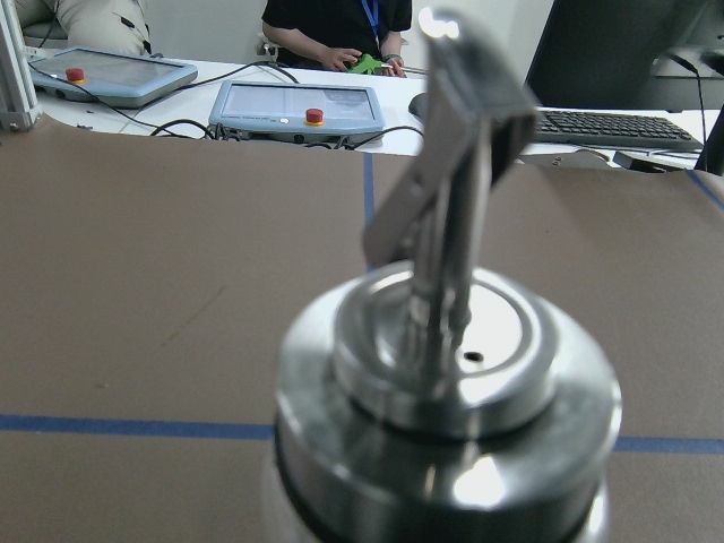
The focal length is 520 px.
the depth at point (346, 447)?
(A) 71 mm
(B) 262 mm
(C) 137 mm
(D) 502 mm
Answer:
(C) 137 mm
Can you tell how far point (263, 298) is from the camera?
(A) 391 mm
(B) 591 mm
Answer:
(A) 391 mm
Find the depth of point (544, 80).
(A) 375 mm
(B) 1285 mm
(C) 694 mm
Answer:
(C) 694 mm
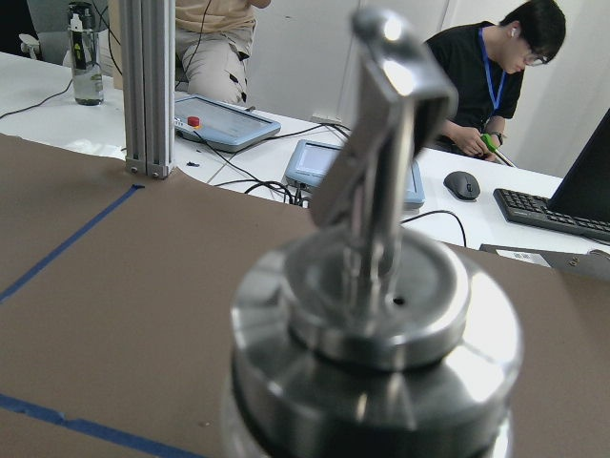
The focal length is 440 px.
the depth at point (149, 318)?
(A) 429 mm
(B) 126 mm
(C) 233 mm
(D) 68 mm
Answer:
(A) 429 mm
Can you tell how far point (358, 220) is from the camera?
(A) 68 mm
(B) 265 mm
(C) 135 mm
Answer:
(C) 135 mm
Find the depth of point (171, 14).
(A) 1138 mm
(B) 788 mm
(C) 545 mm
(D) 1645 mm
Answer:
(C) 545 mm
